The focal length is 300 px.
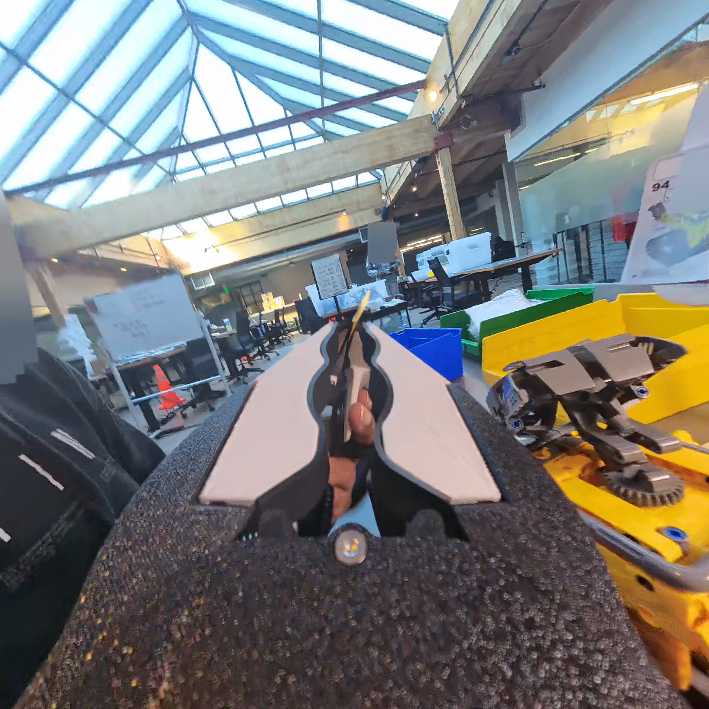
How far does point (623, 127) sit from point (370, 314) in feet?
13.628

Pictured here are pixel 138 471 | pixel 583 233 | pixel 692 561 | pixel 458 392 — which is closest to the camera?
pixel 458 392

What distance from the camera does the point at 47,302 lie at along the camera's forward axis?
4948 millimetres

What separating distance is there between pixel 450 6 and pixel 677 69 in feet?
9.453

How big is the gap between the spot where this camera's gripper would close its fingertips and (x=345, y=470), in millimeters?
130

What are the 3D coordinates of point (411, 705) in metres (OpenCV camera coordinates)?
(0.007, 0.043, 0.037)

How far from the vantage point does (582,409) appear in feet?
0.533

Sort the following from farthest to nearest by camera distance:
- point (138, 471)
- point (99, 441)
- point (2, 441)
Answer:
point (138, 471) → point (99, 441) → point (2, 441)

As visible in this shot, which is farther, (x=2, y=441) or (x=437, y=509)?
(x=2, y=441)

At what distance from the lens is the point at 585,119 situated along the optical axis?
13.579 ft

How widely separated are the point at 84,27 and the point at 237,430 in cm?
729.6

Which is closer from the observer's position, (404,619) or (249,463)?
(404,619)

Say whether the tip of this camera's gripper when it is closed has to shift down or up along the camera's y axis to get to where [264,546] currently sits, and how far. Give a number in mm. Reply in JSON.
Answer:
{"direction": "down", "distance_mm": 48}

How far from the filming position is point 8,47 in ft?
12.560

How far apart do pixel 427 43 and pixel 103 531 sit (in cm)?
684.7

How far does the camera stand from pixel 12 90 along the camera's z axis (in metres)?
4.174

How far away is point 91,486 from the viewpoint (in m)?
0.234

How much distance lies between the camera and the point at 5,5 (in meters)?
3.575

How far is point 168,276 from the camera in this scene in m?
2.663

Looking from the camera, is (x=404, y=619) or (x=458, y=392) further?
(x=458, y=392)

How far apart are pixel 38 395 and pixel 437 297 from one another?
458.4 centimetres

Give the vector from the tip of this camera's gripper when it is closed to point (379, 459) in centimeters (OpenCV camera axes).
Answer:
(0.6, 4.0, -8.0)

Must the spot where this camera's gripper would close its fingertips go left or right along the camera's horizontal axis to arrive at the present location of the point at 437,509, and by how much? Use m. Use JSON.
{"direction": "right", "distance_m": 0.018}

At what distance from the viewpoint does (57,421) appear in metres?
0.254

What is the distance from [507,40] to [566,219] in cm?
256.9

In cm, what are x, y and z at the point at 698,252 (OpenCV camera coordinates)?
(30.8, -9.2, 26.6)

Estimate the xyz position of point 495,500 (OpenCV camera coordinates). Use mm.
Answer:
(30, 31, 63)
